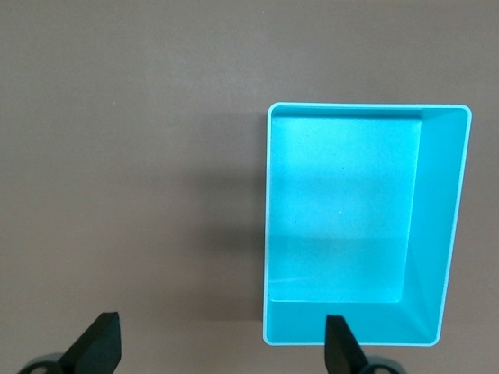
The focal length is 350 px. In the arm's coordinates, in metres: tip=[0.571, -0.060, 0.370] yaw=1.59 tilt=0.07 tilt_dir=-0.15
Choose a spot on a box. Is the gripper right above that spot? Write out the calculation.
Box: at (436, 232)
Spot straight below the gripper: (242, 192)
Error right in the image ≈ 0.260 m
Error up in the image ≈ -0.046 m
Image right, in the arm's axes = (cos(yaw), sin(yaw)) = (cos(1.59), sin(1.59)) = (-0.019, 1.000)
Image up, in the arm's axes = (-sin(yaw), cos(yaw)) = (-1.000, -0.019)
Move = error right × image right + error up × image up = 0.260 × (-0.019, 1.000) + (-0.046) × (-1.000, -0.019) = (0.041, 0.261) m
New position = tip + move = (0.571, -0.060) + (0.041, 0.261) = (0.612, 0.201) m
Length of the move = √(0.041² + 0.261²) = 0.264 m
Lined up (within 0.02 m)? 0.264 ≥ 0.02, so no
